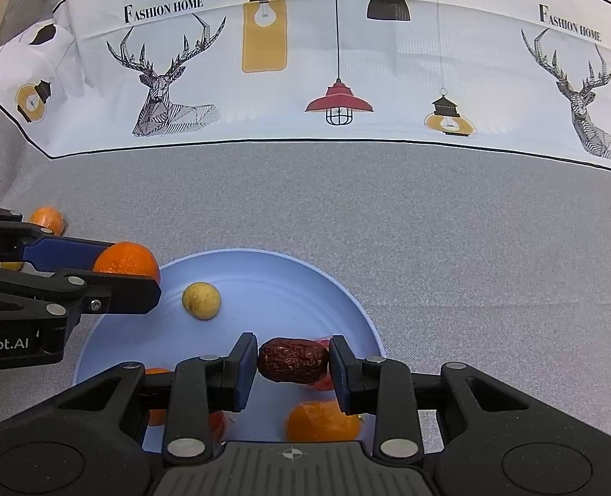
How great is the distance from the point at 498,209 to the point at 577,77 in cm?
33.0

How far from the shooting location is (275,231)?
0.31 m

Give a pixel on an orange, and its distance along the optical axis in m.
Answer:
(125, 259), 0.162 m

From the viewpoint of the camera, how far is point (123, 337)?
0.758ft

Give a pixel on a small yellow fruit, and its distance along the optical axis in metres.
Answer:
(201, 301), 0.238 metres

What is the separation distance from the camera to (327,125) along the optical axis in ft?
1.34

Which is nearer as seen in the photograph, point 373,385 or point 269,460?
point 269,460

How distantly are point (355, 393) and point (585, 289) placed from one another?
0.906 ft

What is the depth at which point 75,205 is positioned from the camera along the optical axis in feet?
1.14

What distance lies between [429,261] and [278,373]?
0.18 m

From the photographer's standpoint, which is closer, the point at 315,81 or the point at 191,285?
the point at 191,285

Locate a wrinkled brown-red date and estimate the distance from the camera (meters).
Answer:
[293,360], 0.138 meters

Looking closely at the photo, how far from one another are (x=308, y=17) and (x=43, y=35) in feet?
1.50

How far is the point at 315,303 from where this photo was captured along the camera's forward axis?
243mm

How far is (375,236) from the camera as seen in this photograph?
0.30m

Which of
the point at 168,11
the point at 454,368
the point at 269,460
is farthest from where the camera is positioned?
the point at 168,11

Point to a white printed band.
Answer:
(344, 70)

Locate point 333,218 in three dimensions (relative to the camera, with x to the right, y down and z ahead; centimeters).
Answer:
(2.4, -2.6, 31.4)

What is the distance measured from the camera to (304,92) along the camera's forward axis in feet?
1.42

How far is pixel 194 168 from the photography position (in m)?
0.37

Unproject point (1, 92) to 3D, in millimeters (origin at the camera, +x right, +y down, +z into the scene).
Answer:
(-412, -217, 329)
